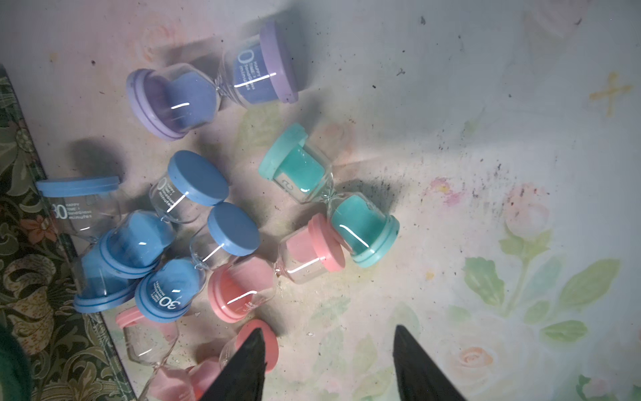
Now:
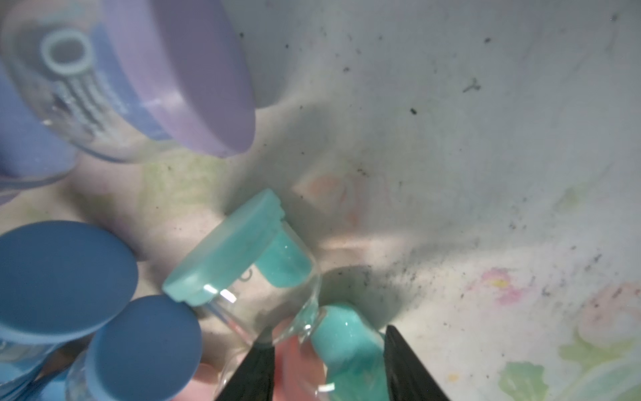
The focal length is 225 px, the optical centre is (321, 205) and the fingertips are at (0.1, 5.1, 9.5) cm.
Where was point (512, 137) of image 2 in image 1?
[427, 95]
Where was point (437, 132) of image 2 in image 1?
[387, 96]
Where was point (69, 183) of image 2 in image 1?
[199, 138]
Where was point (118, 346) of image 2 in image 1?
[222, 215]
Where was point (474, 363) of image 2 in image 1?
[442, 259]
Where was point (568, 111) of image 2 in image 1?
[451, 80]
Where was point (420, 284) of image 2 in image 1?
[393, 193]
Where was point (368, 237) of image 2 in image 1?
[358, 161]
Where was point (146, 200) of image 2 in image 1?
[237, 145]
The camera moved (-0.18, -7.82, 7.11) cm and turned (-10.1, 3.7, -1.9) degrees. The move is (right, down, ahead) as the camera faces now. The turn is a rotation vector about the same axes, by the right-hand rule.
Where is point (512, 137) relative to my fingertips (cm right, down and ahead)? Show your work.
Same point in image 1: (427, 95)
Lens distortion: small, but non-square pixels can throw off triangulation
Depth: about 8.6 cm
Right of the camera: about 7.3 cm
Down from the camera: about -2.4 cm
From the fingertips = (right, down, depth) - fingertips = (7.3, -2.4, 8.6) - (0.1, 5.1, 9.5) = (7.2, -7.5, -0.9) cm
Would closing now pinch that exact spot? no
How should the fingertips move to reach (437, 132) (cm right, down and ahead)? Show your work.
Same point in image 1: (387, 96)
Lens distortion: small, but non-square pixels can throw off triangulation
Depth: about 8.6 cm
Right of the camera: about 4.4 cm
Down from the camera: about -2.6 cm
From the fingertips = (right, down, depth) - fingertips = (4.4, -2.6, 8.6) - (0.1, 5.1, 9.5) = (4.3, -7.7, -0.9) cm
Would closing now pinch that exact spot? no
